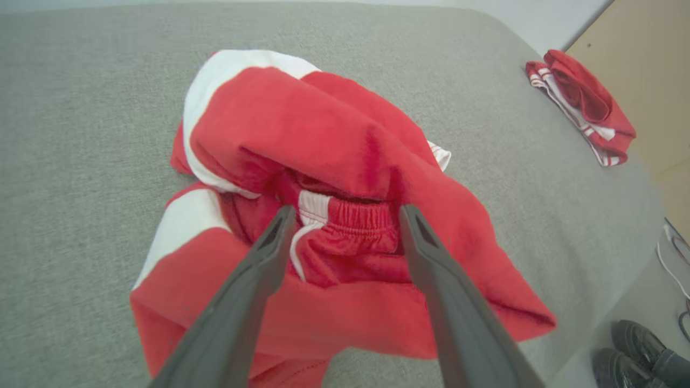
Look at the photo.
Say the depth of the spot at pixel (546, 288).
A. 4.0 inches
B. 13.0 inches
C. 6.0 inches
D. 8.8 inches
D. 8.8 inches
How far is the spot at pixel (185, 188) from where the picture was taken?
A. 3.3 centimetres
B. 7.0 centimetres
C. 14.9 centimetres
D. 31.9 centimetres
C. 14.9 centimetres
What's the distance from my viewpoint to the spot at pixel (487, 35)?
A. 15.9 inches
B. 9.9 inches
A. 15.9 inches
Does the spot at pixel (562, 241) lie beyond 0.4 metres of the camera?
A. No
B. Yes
A. No
